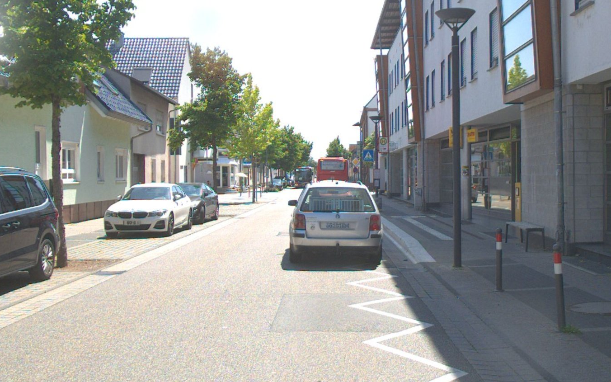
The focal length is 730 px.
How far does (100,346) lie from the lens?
6.94 meters

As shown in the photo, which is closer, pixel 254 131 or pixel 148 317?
pixel 148 317

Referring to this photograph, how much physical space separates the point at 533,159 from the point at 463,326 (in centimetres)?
869

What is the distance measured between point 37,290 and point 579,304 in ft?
24.6

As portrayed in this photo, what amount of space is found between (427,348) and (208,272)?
617cm

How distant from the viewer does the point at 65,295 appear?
34.8 ft

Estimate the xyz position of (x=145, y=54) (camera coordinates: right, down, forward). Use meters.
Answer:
(-10.94, -8.95, 50.55)

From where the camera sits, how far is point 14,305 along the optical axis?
959 centimetres

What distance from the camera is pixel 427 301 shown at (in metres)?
9.33

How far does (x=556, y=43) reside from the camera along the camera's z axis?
13.3 meters

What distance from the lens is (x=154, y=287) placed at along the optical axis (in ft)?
35.6

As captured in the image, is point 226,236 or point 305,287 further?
point 226,236

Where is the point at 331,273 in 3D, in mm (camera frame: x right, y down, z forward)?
(436, 1291, 11967)

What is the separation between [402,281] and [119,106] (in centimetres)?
2270

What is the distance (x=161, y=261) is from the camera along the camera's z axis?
14.5 meters

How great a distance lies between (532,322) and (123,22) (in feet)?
32.8

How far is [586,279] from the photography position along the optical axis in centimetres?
1034

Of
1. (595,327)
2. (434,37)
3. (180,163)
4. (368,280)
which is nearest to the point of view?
(595,327)

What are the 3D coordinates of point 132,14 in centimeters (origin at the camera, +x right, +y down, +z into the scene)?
(-341, -332, 1453)

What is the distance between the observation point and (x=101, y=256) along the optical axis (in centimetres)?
1568

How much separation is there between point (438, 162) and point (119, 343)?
27.3m

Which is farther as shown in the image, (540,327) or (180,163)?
(180,163)

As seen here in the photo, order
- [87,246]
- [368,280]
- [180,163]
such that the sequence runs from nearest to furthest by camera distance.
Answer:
1. [368,280]
2. [87,246]
3. [180,163]
